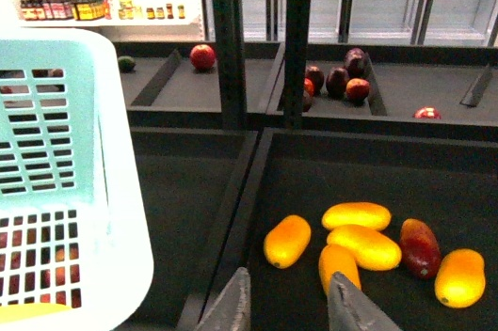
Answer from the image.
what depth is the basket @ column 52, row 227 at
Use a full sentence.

The basket appears at a camera distance of 0.404m.

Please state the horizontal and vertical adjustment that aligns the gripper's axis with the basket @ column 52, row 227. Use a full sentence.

The sideways and vertical offset from the gripper's axis to the basket @ column 52, row 227 is 0.230m to the left and 0.159m down.

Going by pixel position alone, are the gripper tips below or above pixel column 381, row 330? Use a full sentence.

In the camera image, the gripper tips are above pixel column 381, row 330.

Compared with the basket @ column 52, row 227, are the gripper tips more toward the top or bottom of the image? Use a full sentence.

The gripper tips are closer to the bottom edge than the basket @ column 52, row 227.

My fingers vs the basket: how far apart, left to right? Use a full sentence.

For the fingers to line up with the basket, the hand should shift 0.230m to the left.

